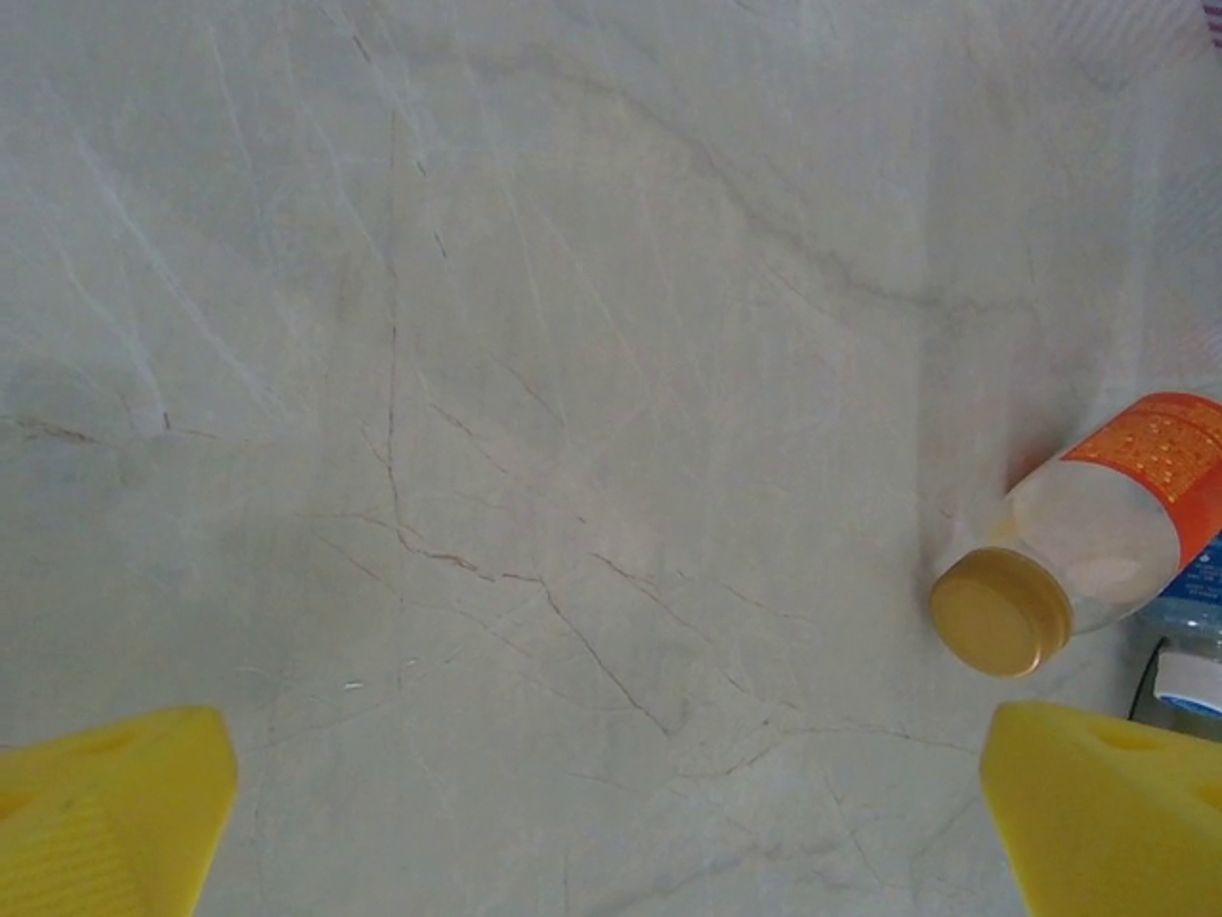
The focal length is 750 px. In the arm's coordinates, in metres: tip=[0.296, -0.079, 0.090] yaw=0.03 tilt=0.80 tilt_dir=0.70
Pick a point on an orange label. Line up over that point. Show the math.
Orange label: pixel (1165, 440)
Going straight down, the gripper lands at: (379, 641)
Offset right in the image: about 0.280 m
Offset up in the image: about 0.041 m
Image right, in the arm's axes = (cos(yaw), sin(yaw)) = (cos(0.03), sin(0.03)) = (1.000, 0.030)
Image up, in the arm's axes = (-sin(yaw), cos(yaw)) = (-0.030, 1.000)
Move = offset right * image right + offset up * image up = 0.280 * (1.000, 0.030) + 0.041 * (-0.030, 1.000) = (0.279, 0.049) m
Goal = tip + move = (0.296, -0.079) + (0.279, 0.049) = (0.575, -0.030) m
Distance to move = sqrt(0.279^2 + 0.049^2) = 0.283 m
Lined up before moving (within 0.02 m)? 0.283 >= 0.02, so no
